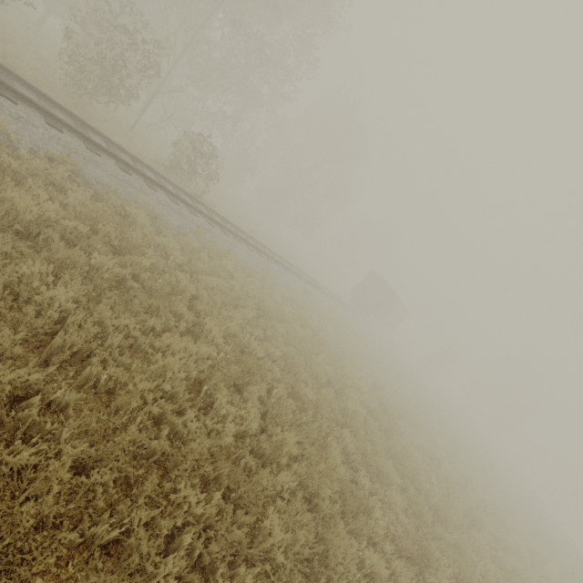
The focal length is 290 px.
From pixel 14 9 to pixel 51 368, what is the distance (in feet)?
83.5

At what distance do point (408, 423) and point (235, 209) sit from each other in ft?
65.4

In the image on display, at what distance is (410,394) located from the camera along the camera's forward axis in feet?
66.0

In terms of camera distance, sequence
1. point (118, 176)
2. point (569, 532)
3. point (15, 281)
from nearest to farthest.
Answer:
point (15, 281) < point (118, 176) < point (569, 532)

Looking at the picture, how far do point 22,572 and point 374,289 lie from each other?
32720 mm

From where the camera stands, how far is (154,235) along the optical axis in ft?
28.4

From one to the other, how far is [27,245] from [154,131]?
69.5 ft

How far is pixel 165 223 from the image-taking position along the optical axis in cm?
969

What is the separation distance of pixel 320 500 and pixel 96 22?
19.1 m

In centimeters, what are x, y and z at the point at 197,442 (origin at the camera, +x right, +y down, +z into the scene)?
(-131, 209, 405)

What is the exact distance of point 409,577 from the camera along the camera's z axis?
5484 mm

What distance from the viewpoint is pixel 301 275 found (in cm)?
2266

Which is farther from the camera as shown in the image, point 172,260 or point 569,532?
point 569,532

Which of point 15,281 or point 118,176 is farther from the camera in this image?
point 118,176

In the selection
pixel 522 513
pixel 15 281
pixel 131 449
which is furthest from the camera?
pixel 522 513

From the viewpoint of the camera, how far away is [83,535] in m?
2.69

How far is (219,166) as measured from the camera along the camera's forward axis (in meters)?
15.9

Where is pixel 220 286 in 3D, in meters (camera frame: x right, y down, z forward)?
(-2.21, -0.16, 9.11)

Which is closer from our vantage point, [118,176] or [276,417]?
[276,417]

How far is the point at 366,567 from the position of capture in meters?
4.81
